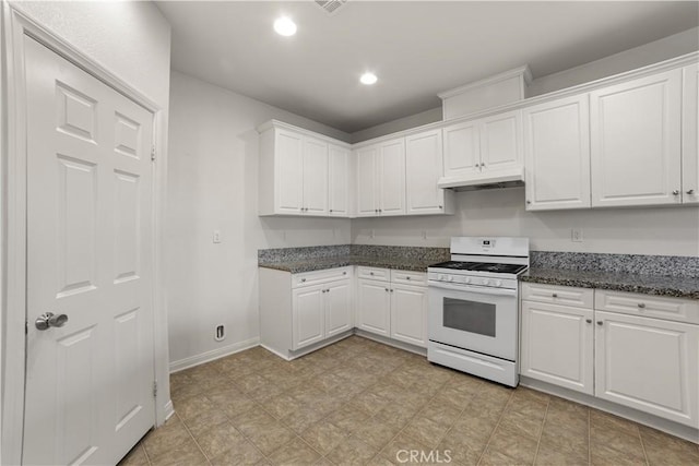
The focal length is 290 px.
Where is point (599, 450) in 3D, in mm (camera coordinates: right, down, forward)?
(1451, 1264, 1712)

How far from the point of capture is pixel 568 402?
7.18 ft

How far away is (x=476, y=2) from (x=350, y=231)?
306cm

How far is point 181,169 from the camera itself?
2740mm

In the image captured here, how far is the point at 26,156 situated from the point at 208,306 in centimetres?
206

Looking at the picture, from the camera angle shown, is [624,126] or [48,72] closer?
[48,72]

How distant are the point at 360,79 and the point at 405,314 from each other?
2.43 m

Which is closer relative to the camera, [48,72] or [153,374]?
[48,72]

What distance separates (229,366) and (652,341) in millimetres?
3242

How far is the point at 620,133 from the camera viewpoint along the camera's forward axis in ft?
7.17

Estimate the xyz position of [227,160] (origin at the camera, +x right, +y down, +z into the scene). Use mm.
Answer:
(-1275, -755, 3084)

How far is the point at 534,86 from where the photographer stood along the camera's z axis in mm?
2885

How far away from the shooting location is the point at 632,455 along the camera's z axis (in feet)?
5.49

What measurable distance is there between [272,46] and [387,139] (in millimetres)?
1657

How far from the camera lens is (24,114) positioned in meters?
1.11

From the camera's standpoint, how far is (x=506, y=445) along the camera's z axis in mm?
1750

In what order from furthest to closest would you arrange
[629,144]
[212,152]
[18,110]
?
[212,152] > [629,144] > [18,110]

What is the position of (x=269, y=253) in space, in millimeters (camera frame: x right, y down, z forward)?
(-934, 241, 3426)

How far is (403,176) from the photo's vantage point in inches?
135

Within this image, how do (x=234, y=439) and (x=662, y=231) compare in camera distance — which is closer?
(x=234, y=439)

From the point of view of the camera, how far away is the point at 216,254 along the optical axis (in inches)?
117

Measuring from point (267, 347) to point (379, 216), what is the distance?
2008 mm

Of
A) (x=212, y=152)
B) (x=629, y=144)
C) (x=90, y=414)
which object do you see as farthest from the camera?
(x=212, y=152)
